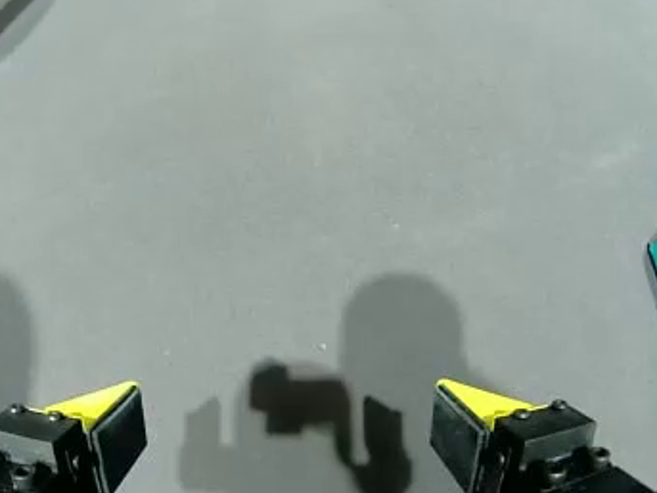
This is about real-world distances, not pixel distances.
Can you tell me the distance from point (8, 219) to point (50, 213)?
51 mm

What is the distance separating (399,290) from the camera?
245 millimetres

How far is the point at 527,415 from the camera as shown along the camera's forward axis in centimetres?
8.0

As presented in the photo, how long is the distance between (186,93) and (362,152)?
0.149 m

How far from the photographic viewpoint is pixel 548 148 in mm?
274

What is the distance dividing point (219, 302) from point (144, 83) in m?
0.202

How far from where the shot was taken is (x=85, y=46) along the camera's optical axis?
32.0 centimetres

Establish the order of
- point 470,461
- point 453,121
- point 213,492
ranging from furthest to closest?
point 453,121 > point 213,492 > point 470,461

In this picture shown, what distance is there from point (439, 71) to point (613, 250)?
0.635 feet

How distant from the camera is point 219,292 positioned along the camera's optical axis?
0.246 meters

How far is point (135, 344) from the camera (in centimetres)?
23.6

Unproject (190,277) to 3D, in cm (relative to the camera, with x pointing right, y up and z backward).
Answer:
(-8.8, -2.0, -24.9)

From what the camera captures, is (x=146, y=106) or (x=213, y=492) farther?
(x=146, y=106)

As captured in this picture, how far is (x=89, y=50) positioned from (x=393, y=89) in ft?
0.970

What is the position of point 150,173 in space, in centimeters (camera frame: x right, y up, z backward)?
(-12.9, 5.4, -27.3)

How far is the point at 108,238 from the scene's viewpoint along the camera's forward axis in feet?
0.846

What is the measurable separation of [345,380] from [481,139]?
7.59 inches

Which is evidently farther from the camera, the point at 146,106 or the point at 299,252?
the point at 146,106

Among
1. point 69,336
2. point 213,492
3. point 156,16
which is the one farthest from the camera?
point 156,16

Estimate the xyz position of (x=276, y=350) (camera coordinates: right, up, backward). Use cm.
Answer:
(-3.0, -6.2, -23.5)

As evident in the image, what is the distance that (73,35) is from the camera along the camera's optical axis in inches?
12.90

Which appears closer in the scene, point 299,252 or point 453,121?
point 299,252

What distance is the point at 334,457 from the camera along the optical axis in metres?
0.215
